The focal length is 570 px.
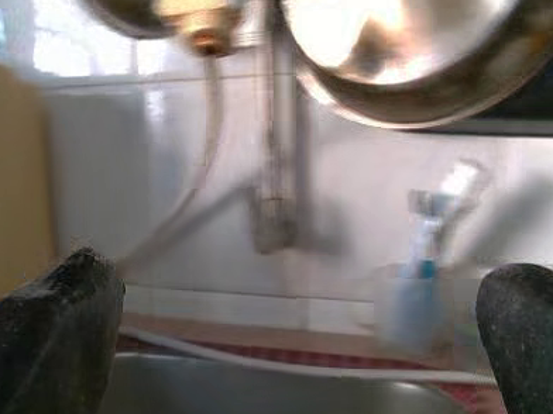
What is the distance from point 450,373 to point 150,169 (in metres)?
0.38

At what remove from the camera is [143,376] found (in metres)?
0.57

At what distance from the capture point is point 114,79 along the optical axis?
0.65 m

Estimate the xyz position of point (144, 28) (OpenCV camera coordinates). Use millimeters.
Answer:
(-130, -175, 566)

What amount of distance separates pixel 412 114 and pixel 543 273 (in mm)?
443

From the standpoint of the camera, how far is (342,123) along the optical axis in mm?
580

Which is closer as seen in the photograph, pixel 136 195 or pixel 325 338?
pixel 325 338

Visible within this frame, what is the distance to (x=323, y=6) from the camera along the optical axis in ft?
1.70

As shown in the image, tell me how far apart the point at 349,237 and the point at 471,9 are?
24.1 centimetres

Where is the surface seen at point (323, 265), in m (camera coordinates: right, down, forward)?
(0.049, 0.062, 0.602)

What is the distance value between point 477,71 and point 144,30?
316 mm

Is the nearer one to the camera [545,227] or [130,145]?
[545,227]

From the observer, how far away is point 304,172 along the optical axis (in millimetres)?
597

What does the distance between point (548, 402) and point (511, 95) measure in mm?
462

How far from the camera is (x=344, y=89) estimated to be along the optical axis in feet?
1.73

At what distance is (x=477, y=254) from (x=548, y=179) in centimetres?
9.2

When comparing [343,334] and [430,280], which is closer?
[430,280]

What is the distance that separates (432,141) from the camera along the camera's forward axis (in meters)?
0.56

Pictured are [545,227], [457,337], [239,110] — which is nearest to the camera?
[457,337]

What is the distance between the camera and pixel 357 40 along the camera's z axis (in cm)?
50.6

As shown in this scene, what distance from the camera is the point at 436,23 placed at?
18.50 inches

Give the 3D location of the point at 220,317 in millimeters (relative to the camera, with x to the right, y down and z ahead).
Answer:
(-64, 126, 640)

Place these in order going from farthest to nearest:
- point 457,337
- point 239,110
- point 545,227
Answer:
point 239,110
point 545,227
point 457,337
